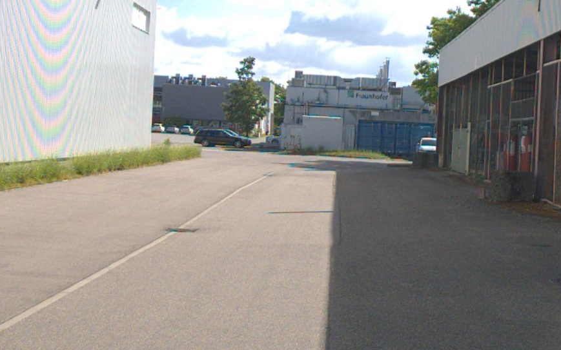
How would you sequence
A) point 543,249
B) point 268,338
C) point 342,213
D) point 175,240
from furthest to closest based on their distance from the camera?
point 342,213 → point 175,240 → point 543,249 → point 268,338

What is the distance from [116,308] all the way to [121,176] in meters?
21.3

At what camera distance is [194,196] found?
81.3 feet

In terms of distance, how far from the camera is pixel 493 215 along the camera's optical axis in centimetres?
2036

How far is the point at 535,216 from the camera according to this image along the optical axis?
66.1 ft

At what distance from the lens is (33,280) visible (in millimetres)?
10864

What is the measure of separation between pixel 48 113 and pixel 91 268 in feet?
75.1

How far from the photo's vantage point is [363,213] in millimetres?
20518

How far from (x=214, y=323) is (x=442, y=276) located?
3.64 m

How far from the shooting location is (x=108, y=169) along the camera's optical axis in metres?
31.9

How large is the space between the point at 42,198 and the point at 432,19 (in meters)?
44.2

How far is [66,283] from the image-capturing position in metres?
10.8

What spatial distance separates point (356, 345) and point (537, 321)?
74.4 inches

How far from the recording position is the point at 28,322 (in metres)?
8.68

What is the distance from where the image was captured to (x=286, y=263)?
1220 centimetres

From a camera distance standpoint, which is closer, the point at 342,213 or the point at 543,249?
the point at 543,249

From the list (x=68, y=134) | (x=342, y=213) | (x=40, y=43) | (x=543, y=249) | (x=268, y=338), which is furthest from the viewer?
(x=68, y=134)

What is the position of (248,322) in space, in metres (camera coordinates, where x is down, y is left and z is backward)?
(1.14, 0.25, -8.54)

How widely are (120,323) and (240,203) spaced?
1496 centimetres

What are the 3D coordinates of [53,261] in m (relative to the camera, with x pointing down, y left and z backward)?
(0.96, 2.63, -12.41)

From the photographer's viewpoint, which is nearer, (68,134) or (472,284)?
(472,284)

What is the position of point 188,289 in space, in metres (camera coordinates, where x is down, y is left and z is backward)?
(1.07, 0.90, -10.38)
